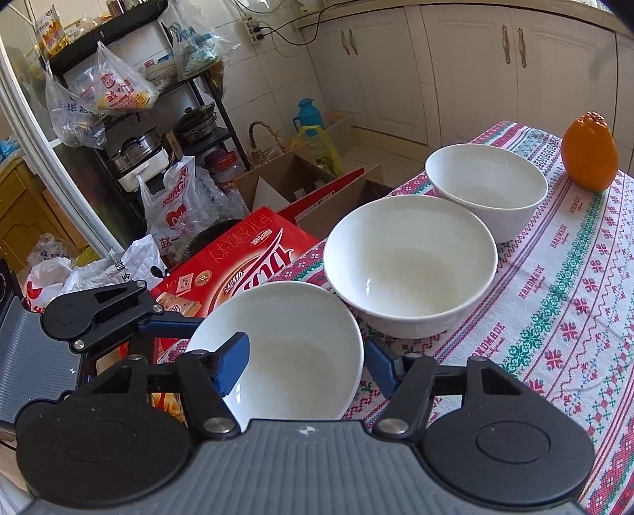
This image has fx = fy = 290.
- the spot at pixel <312, 369> distance from viewpoint: 0.16m
- distance camera to the spot at pixel <211, 284>: 0.52m
- the spot at pixel <419, 160> distance from viewpoint: 1.34m
- estimated depth of the spot at pixel <554, 311>: 0.16m
- distance camera to the spot at pixel <157, 157>: 1.02m
- the spot at pixel <226, 121> distance to camera: 1.14m
